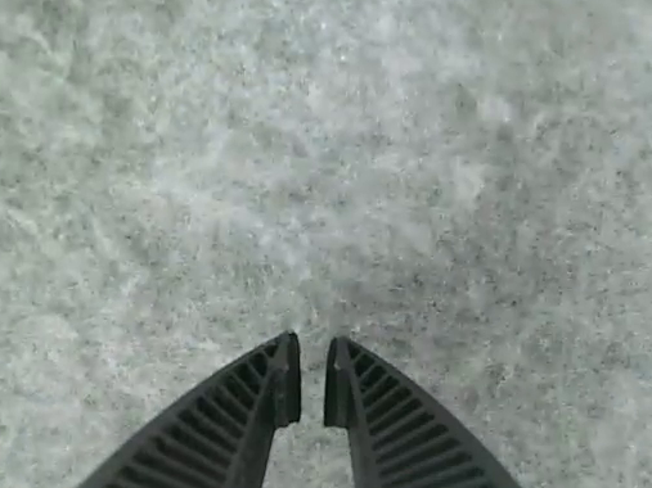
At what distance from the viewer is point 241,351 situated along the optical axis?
16.0 cm

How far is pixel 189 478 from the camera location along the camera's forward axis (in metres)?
0.088

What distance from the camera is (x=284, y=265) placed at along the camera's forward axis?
0.162m

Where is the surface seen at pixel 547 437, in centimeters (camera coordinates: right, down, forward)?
(6.3, 5.5, 16.3)

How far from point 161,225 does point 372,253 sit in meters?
0.059

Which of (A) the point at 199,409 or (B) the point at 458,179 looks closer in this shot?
(A) the point at 199,409

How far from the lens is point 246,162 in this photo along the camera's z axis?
165 millimetres

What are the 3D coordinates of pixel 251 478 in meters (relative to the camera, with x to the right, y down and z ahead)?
(-0.013, 0.040, 0.098)

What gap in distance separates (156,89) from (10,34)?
4.2cm

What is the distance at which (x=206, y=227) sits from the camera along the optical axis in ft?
0.533

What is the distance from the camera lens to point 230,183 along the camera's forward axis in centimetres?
16.4

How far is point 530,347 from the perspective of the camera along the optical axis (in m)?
0.165

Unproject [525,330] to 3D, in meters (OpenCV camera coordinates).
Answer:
(0.058, 0.025, 0.166)

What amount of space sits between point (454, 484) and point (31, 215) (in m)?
0.131

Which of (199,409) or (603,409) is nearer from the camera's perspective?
(199,409)

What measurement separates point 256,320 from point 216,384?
0.168ft

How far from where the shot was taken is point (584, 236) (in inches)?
6.69

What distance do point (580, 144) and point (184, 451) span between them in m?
0.141

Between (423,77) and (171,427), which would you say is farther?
(423,77)

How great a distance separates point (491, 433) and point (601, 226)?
0.226 ft

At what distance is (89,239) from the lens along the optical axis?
0.160 meters
